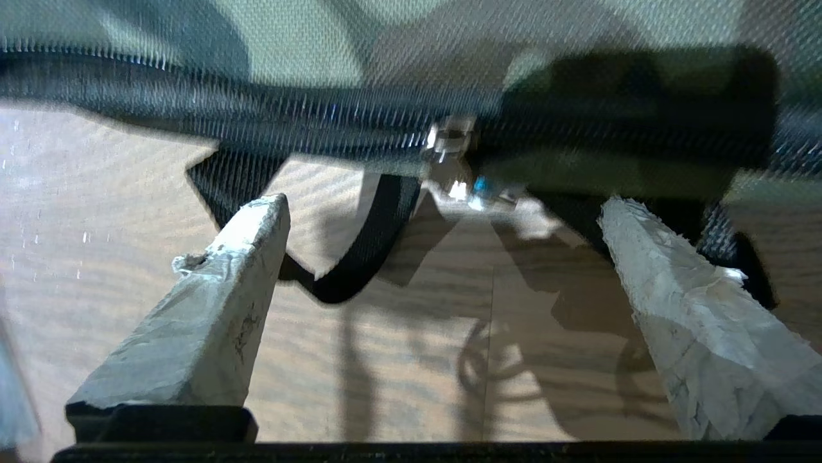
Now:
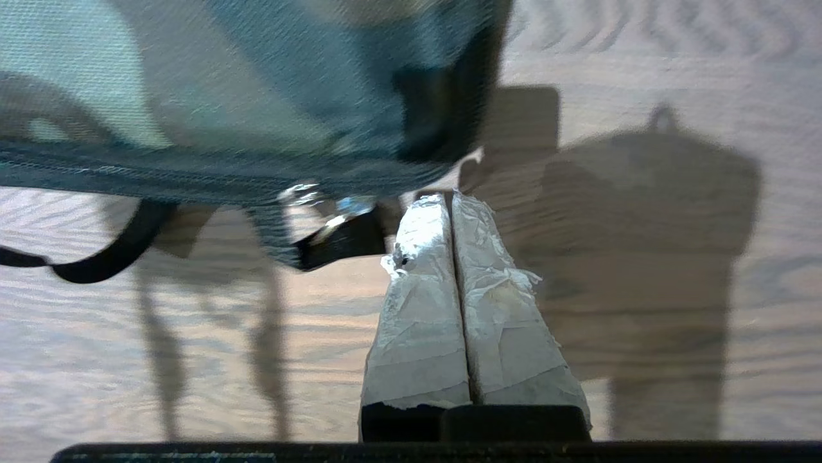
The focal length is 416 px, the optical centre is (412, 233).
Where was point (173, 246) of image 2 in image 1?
[392, 271]
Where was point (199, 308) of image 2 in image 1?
[407, 346]
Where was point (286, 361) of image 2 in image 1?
[502, 420]
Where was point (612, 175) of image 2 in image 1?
out of view
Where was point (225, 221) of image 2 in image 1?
[458, 246]
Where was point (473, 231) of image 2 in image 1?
moved
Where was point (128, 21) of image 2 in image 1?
out of view
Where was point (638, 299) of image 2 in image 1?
out of view
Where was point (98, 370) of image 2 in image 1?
[283, 403]
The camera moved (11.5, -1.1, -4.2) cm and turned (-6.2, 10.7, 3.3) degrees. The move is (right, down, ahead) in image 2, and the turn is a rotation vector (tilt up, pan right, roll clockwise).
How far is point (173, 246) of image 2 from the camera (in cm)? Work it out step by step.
Same point in image 1: (392, 271)
Lens distortion: small
Corrected for the turn = (392, 271) rotated by (6.2, -10.7, -3.3) degrees = (314, 230)
Shift in x = 314 − 173 = 141 px
Pixels from centre = 314 − 412 = -98 px
Depth = (focal length × move right − pixels from centre × move ahead) / shift = (416 × 11.5 − (-98) × (-4.2)) / 141 = (4784 − 411.6) / 141 = 4372.4 / 141 = 31.0 cm
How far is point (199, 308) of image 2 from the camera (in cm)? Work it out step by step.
Same point in image 1: (407, 346)
Lens distortion: small
Corrected for the turn = (407, 346) rotated by (6.2, -10.7, -3.3) degrees = (334, 303)
Shift in x = 334 − 199 = 135 px
Pixels from centre = 334 − 412 = -78 px
Depth = (focal length × move right − pixels from centre × move ahead) / shift = (416 × 11.5 − (-78) × (-4.2)) / 135 = (4784 − 327.6) / 135 = 4456.4 / 135 = 33.0 cm
